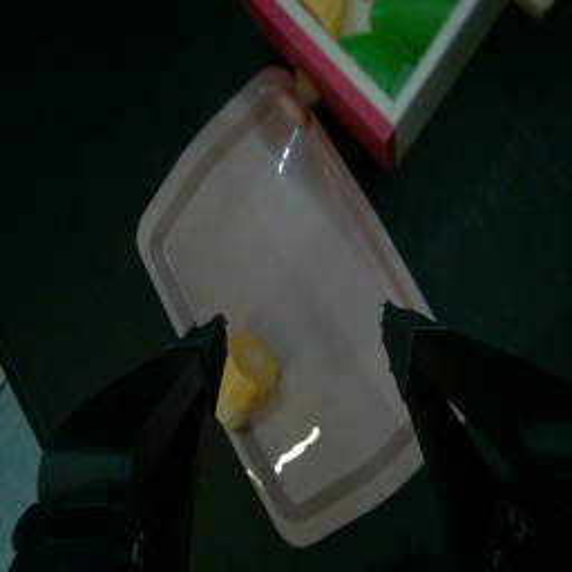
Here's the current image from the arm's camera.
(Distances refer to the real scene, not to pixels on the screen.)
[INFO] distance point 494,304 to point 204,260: 7.9 inches
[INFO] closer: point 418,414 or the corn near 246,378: point 418,414
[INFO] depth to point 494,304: 8.5 inches
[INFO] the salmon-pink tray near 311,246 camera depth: 9.7 inches
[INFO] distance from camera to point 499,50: 8.5 inches
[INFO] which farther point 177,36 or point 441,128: point 177,36
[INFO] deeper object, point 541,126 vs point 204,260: point 204,260
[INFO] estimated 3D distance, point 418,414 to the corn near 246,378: 5.0 inches
